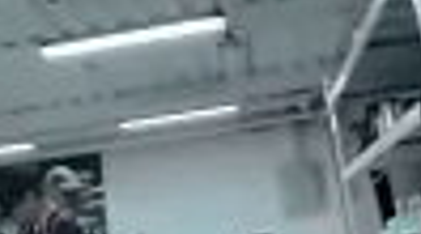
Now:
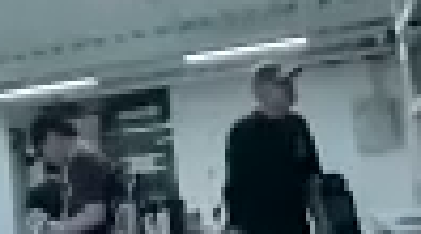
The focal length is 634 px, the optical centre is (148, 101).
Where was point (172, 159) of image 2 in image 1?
[104, 223]
